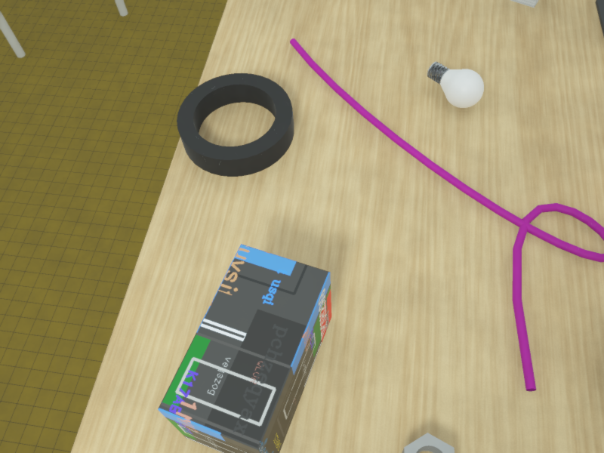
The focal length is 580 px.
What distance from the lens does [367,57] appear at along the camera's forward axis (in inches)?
23.51

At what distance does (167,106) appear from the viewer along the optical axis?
6.026ft

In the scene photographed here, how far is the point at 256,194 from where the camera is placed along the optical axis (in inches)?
20.24

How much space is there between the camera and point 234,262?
15.43 inches

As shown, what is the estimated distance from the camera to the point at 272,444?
1.198 ft

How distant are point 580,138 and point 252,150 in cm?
29.5

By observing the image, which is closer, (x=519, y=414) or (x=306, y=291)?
(x=306, y=291)

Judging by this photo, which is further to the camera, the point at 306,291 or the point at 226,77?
the point at 226,77

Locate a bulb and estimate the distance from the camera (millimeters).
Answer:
(457, 84), 528 millimeters

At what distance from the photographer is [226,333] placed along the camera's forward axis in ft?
1.20

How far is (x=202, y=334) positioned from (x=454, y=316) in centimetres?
19.4

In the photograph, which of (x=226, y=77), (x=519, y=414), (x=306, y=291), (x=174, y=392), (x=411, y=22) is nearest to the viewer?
(x=174, y=392)

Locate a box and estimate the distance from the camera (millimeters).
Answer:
[251, 355], 357 millimeters

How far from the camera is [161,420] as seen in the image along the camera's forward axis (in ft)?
1.36

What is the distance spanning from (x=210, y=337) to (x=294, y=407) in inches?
3.30

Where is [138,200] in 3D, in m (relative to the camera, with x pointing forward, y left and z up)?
(1.650, 0.462, 0.074)

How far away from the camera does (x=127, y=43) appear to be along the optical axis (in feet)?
6.58

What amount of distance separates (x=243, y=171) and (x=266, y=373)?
22.1cm

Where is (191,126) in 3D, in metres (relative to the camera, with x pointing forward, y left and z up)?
(0.529, 0.100, 0.091)
